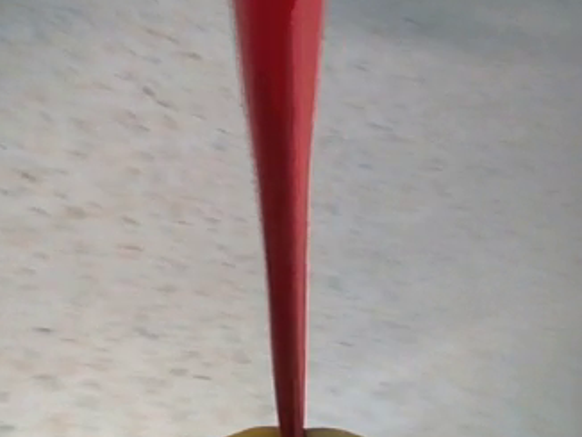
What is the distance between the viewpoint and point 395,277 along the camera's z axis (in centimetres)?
37.5

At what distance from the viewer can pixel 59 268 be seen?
25.0 centimetres

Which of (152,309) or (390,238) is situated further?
(390,238)

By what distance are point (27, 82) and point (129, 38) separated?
0.150 feet

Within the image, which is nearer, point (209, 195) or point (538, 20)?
point (209, 195)

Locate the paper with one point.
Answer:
(282, 118)

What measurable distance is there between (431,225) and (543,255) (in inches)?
5.09

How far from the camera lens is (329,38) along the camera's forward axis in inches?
13.40

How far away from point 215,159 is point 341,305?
10.4 cm

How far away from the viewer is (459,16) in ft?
1.36

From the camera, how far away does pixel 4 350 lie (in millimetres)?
237

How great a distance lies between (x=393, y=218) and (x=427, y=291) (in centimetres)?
5.0

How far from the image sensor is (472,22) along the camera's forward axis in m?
0.42

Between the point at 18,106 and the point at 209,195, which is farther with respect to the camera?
the point at 209,195

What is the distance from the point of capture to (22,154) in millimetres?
240

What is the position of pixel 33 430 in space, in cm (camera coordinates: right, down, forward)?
(-9.1, 7.5, 24.4)

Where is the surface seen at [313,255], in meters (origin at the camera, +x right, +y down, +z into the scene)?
(0.011, 0.018, 0.334)

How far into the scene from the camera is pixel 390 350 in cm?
37.2
